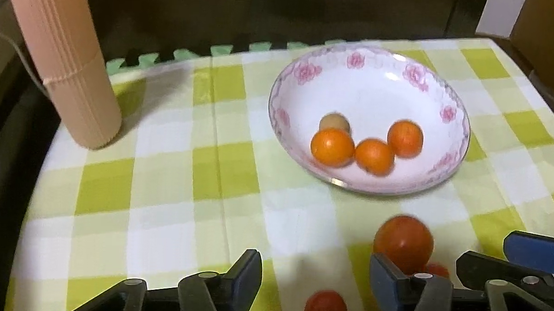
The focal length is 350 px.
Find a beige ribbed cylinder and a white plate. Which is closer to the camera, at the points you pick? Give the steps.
Beige ribbed cylinder: pixel (74, 72), depth ≈ 21.2 cm
White plate: pixel (376, 86), depth ≈ 35.3 cm
Depths: 21.2 < 35.3
Closer to the camera: beige ribbed cylinder
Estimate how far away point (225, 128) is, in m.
0.317
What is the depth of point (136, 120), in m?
0.312
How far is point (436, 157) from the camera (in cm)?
29.8
